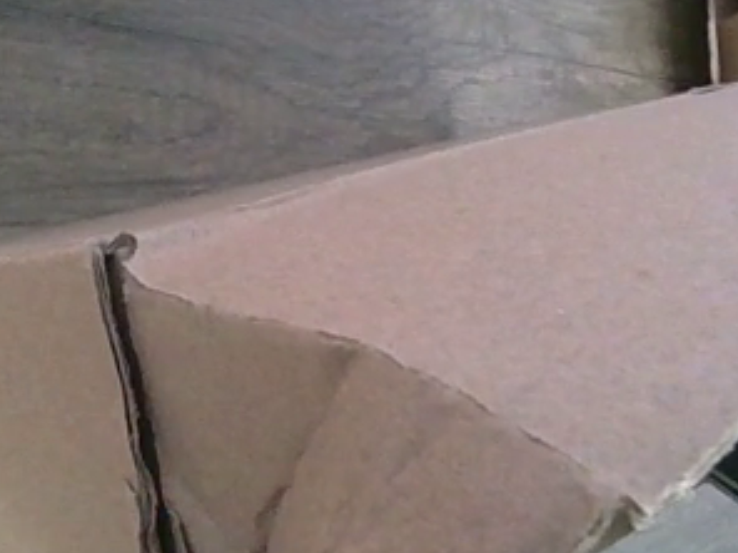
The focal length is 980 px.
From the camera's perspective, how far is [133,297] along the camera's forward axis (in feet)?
0.325

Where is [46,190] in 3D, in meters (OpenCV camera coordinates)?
(-0.096, -0.025, 0.281)

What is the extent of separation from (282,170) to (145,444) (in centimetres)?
24.3

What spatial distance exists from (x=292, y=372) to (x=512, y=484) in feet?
0.084

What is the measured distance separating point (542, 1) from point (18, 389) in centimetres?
36.7

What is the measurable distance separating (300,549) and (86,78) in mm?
242

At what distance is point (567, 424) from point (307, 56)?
0.303 meters

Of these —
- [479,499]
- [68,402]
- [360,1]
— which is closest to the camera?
[479,499]

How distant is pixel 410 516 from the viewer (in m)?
0.070

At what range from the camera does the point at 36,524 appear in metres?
0.133

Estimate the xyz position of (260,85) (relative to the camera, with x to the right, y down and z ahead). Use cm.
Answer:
(-3.8, -6.6, 33.6)

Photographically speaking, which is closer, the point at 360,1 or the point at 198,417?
the point at 198,417

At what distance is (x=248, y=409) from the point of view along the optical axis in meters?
0.089

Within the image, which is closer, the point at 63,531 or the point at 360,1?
the point at 63,531

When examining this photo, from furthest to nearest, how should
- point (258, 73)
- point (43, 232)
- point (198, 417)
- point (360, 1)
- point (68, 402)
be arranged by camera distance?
point (360, 1) > point (258, 73) > point (43, 232) > point (68, 402) > point (198, 417)

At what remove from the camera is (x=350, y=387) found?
78 millimetres

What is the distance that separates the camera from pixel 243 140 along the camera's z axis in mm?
331

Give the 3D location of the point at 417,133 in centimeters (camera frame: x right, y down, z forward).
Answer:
(1.8, -5.6, 38.6)

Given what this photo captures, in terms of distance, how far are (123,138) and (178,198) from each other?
0.086ft

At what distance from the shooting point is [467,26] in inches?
16.13

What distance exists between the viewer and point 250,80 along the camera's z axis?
33.4 centimetres

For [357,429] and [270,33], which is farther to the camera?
[270,33]

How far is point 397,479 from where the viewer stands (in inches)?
2.84
